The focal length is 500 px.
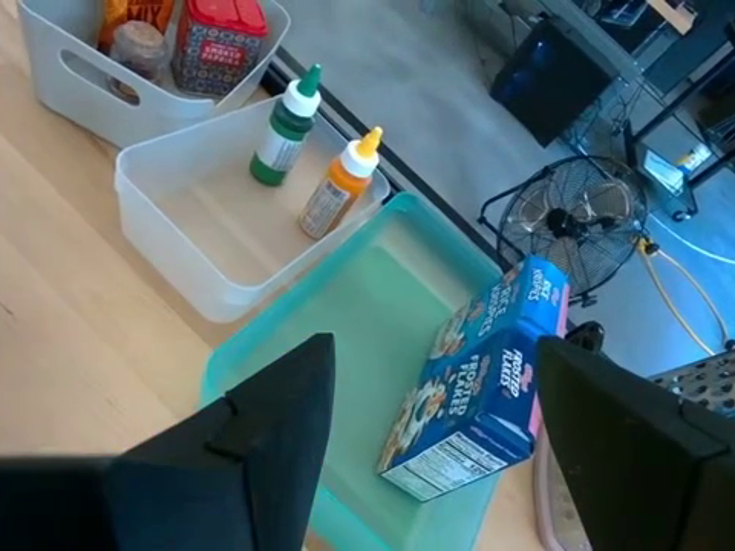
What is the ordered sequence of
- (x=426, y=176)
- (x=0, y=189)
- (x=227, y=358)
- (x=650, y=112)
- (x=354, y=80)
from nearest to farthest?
1. (x=227, y=358)
2. (x=0, y=189)
3. (x=426, y=176)
4. (x=354, y=80)
5. (x=650, y=112)

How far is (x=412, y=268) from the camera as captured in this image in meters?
0.48

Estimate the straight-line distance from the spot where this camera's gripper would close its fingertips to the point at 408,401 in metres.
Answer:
0.29

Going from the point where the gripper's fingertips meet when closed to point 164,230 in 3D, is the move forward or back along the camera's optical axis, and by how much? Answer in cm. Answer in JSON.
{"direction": "forward", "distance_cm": 21.4}

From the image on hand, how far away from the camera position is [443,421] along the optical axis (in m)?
0.31

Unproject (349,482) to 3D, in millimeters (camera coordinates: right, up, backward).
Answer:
(-12, -144, -346)

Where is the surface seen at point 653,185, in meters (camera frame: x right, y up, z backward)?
(1.685, 0.528, -2.828)

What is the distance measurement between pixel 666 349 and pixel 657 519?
2537 millimetres

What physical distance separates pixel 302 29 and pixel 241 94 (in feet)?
6.47

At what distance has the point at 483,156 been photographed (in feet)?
7.66

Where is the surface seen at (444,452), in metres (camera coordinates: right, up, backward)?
(0.047, -0.107, -0.299)

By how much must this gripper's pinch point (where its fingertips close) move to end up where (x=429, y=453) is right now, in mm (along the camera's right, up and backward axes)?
(22, -93, -199)

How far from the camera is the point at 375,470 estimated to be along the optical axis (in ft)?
1.18

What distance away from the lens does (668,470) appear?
0.06 meters

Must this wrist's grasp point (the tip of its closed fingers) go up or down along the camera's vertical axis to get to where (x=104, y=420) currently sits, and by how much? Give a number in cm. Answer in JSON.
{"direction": "down", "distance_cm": 6.7}

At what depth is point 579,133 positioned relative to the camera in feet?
9.34

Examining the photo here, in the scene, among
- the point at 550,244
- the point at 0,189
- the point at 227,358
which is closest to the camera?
the point at 227,358

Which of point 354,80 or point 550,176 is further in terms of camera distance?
point 354,80

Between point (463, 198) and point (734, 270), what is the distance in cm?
217.3

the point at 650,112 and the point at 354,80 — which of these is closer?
the point at 354,80

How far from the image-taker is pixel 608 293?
222.6cm

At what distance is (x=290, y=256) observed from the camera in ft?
1.40

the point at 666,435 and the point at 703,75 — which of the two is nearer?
the point at 666,435

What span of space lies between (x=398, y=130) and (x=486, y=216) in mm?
523

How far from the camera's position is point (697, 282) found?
8.806 ft

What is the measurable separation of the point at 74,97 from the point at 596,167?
1.72 m

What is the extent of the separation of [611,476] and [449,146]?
7.485 feet
